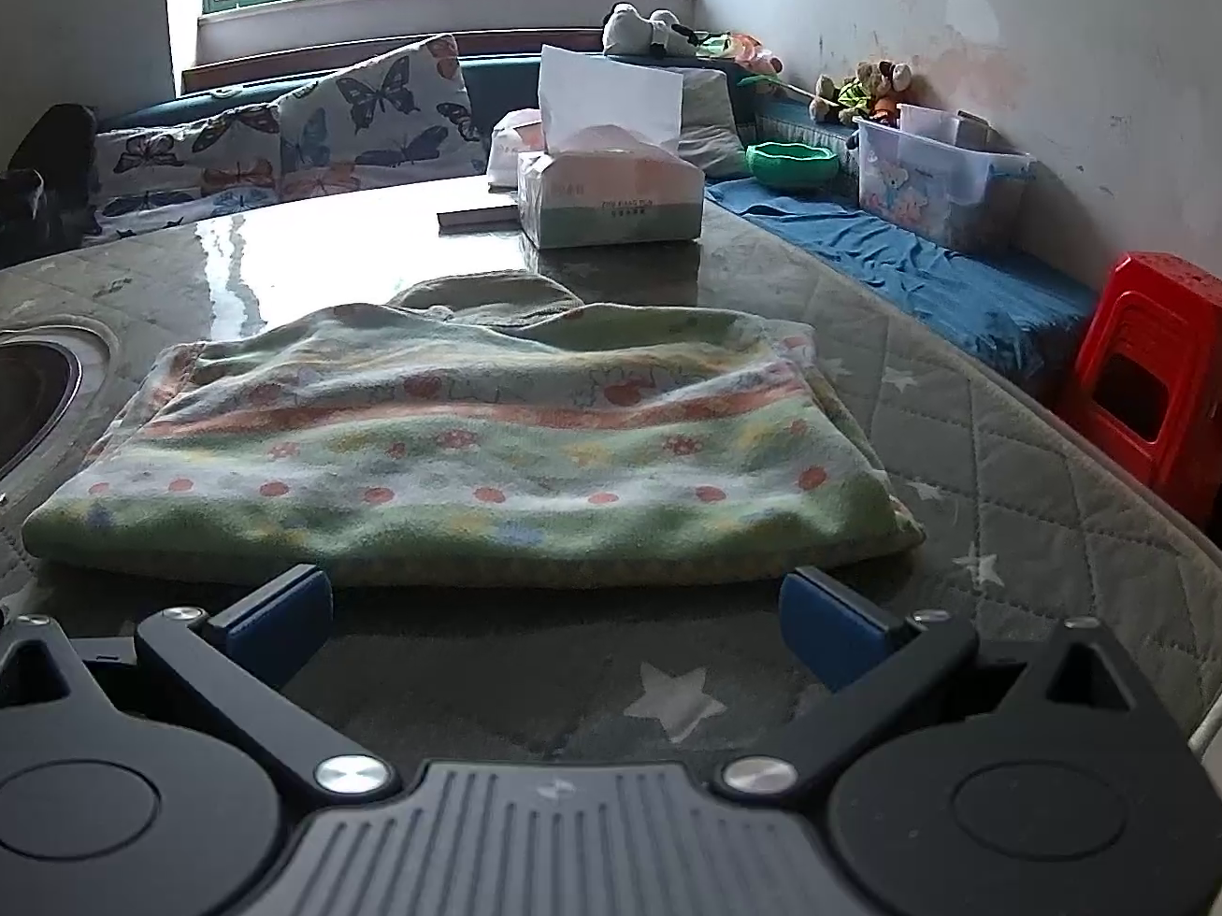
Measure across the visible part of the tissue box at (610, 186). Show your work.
Actual size ≈ 6.4 cm
Endpoints: (610, 153), (610, 243)
Size in the image = 243 - 153 = 90 px
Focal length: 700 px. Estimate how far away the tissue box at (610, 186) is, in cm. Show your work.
Distance = focal length × actual size / size in the image = 700 × 6.4 / 90 = 49.8 cm
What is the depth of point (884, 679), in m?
0.07
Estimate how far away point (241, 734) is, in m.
0.06
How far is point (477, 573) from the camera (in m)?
0.20
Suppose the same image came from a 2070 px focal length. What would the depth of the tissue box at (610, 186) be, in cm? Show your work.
Distance = focal length × actual size / size in the image = 2070 × 6.4 / 90 = 147.2 cm
